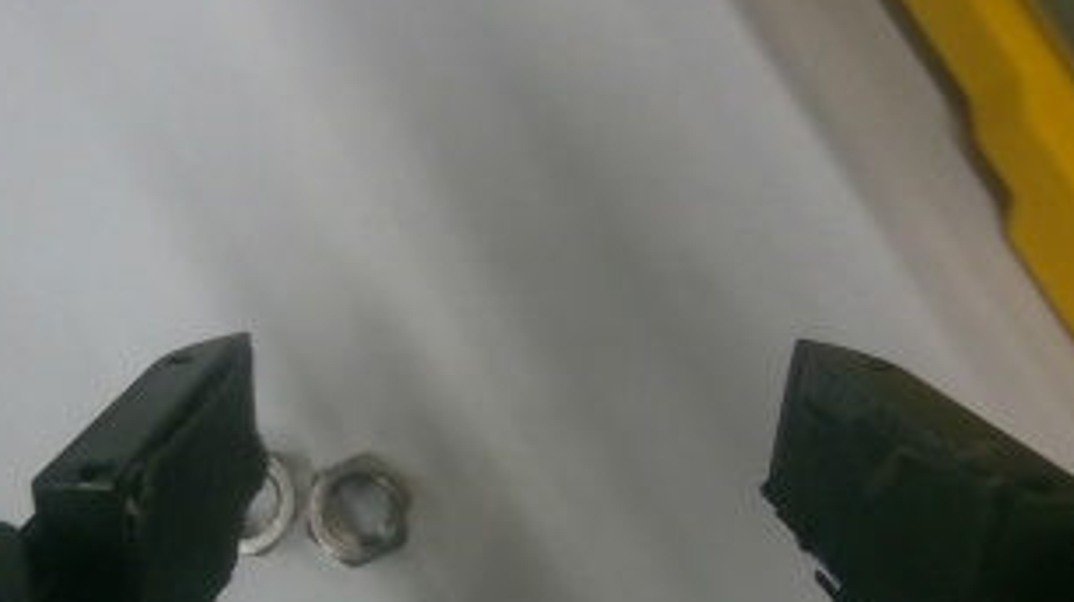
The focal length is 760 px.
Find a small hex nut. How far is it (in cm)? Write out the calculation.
Position in the image: (355, 547)
Endpoints: (320, 473), (395, 547)
Span in pixels = √((395 − 320)² + (547 − 473)²) = 105 px
Physical span ≈ 2.2 cm
Distance = focal length × physical span ÷ span in pixels = 760 × 2.2 ÷ 105 = 15.9 cm
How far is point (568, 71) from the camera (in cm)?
18.3
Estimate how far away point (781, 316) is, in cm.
18.1
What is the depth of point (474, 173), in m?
0.18
